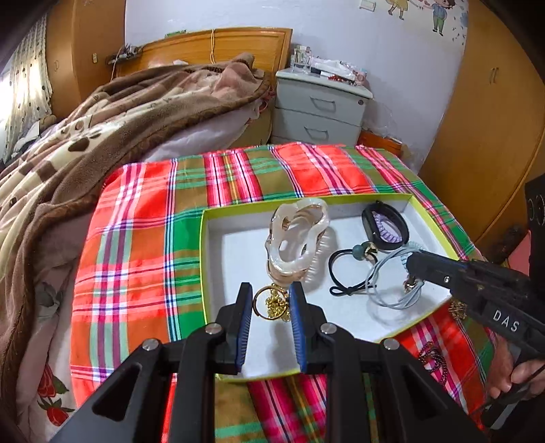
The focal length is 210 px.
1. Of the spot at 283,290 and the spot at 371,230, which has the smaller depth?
spot at 283,290
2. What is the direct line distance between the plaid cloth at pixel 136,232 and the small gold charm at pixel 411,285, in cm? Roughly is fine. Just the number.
28
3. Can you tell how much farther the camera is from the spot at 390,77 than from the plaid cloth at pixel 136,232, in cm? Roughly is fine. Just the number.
63
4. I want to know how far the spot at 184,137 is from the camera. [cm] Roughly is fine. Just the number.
42
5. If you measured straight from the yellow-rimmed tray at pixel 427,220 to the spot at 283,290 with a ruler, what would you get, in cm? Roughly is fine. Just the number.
22
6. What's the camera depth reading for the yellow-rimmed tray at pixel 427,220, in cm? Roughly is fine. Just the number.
23
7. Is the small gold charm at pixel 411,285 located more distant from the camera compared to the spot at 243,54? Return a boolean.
false
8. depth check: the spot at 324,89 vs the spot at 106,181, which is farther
spot at 324,89
